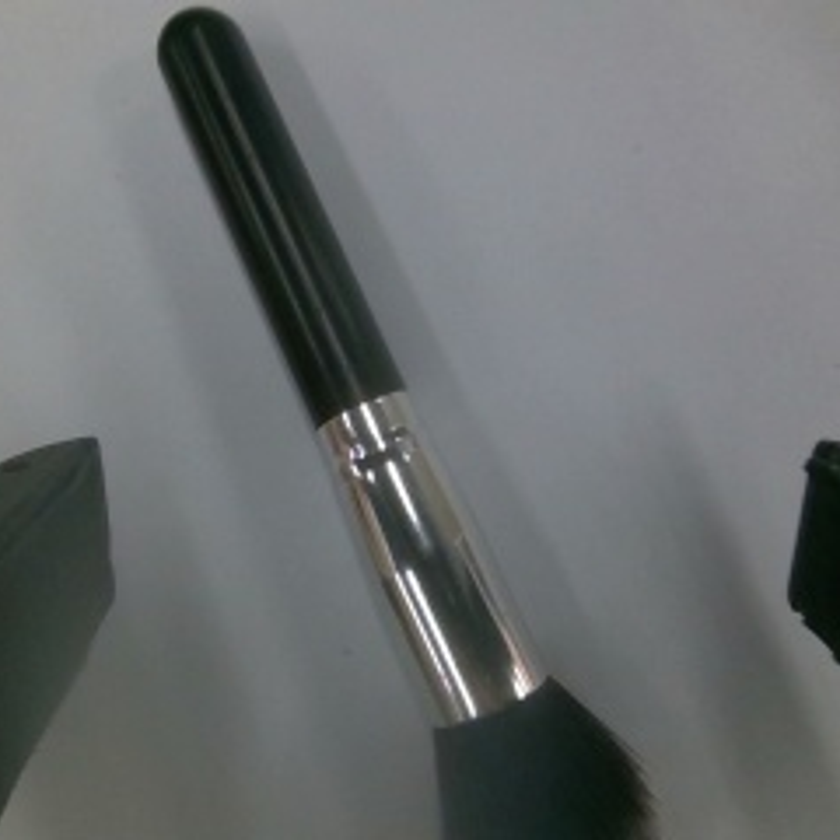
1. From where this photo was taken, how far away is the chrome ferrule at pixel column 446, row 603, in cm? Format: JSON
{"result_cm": 11.6}
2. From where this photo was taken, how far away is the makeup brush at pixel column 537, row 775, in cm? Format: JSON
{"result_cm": 10.7}
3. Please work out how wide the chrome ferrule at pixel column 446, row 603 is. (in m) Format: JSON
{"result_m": 0.016}
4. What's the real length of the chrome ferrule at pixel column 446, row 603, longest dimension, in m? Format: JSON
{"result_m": 0.050}
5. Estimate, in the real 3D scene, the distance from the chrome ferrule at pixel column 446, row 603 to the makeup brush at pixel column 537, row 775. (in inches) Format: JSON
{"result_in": 1.1}
